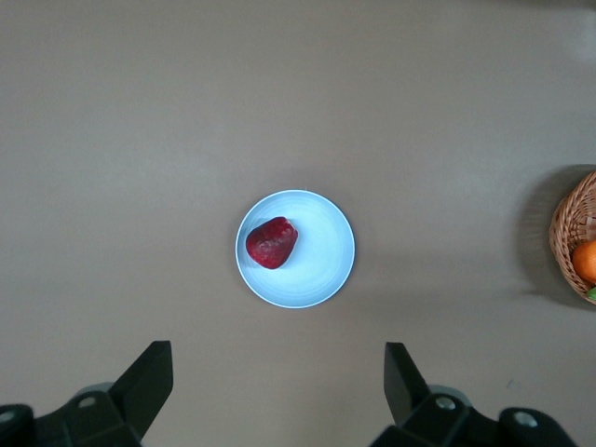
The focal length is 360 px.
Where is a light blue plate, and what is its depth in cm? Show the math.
Pixel: (318, 267)
Endpoints: (236, 249), (354, 249)
Apparent size = 354 - 236 = 118 px
Real size ~ 19.8 cm
Distance from the camera = focal length * real size / apparent size = 360 * 19.8 / 118 = 60.4 cm
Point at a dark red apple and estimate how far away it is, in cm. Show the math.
Pixel: (270, 242)
Endpoints: (254, 260), (290, 224)
Apparent size = sqrt((290 - 254)**2 + (260 - 224)**2) = 51 px
Real size ~ 7.8 cm
Distance from the camera = focal length * real size / apparent size = 360 * 7.8 / 51 = 55.1 cm
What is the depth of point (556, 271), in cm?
63.2
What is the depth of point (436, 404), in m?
0.104
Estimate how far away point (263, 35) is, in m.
0.608
